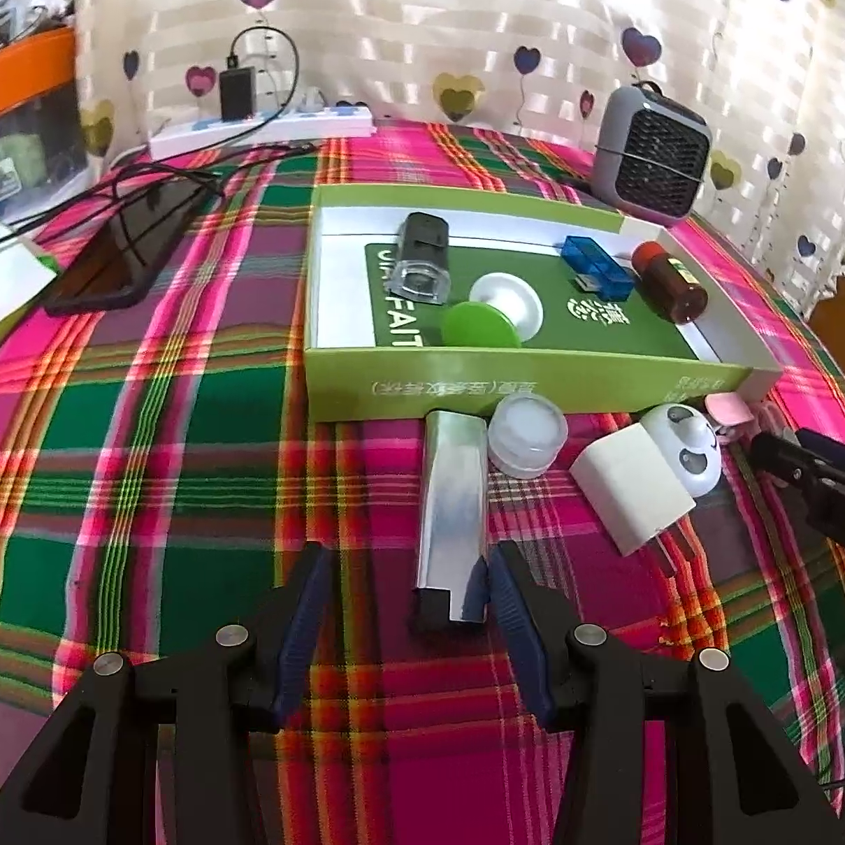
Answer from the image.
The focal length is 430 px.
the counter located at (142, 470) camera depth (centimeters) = 13.5
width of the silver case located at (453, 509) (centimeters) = 2.0
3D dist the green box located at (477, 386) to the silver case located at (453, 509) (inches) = 1.7
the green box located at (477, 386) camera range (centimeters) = 14.6
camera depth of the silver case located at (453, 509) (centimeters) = 13.0
